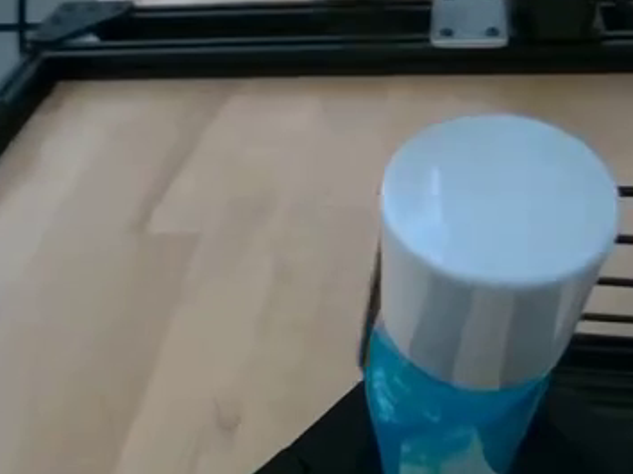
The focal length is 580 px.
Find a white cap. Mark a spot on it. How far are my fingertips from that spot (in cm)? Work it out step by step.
Where the fingertips would meet: pixel (443, 395), depth ≈ 11.0 cm
White cap: pixel (497, 192), depth ≈ 5.6 cm
Forward = object depth − fingertip depth = 5.6 − 11.0 = -5.4 cm
Right of the fingertips ≈ 0.0 cm
Down from the fingertips ≈ -2.9 cm
Distance = √(forward² + right² + down²) = √((-5.4)² + 0.0² + (-2.9)²) = 6.1 cm
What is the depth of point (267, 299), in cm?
28.8
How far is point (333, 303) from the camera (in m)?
0.283
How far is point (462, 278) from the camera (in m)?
0.052
